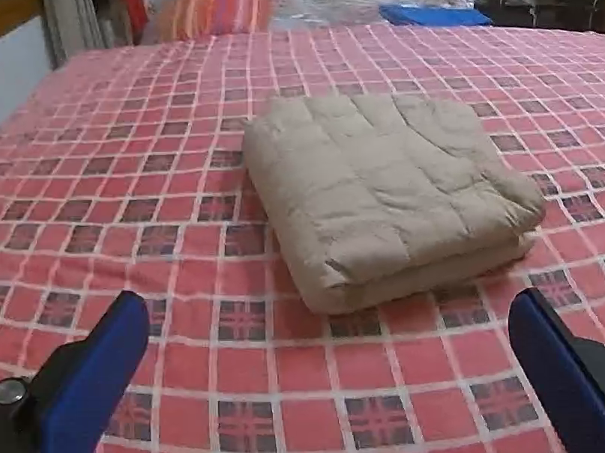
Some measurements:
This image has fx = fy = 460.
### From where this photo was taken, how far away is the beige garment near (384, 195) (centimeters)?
Estimated at 37.9 cm.

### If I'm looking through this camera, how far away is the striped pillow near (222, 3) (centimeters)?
It's 182.8 cm away.

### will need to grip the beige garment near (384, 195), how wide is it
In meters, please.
Roughly 0.226 m.

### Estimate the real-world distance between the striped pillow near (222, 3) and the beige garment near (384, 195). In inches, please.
It comes to 66.2 in.

